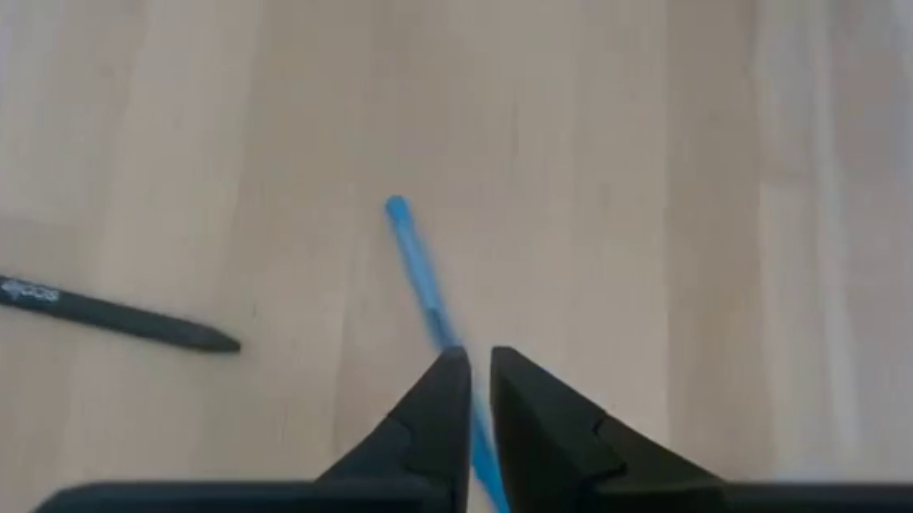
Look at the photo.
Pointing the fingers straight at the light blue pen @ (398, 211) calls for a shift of 0.8 inches to the left and 0.4 inches up.
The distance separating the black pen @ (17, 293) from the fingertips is 6.5 inches.
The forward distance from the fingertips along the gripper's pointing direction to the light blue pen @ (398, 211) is 4.5 inches.
